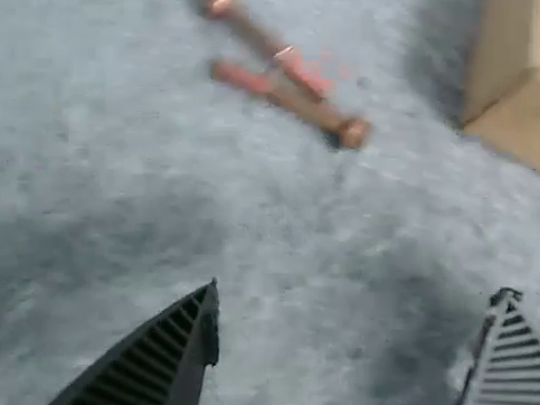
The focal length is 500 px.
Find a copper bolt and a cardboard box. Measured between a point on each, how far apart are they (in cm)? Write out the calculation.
Copper bolt: at (352, 130), depth ~ 21.9 cm
Cardboard box: at (536, 91), depth ~ 21.0 cm
Difference across the image ~ 7.6 cm
Depth difference = 21.9 - 21.0 = 0.9 cm
Total distance = sqrt(difference across the image**2 + depth difference**2) = sqrt(7.6**2 + 0.9**2) = 7.7 cm
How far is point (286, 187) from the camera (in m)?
0.218
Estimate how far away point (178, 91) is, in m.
0.222
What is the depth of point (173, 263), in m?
0.195
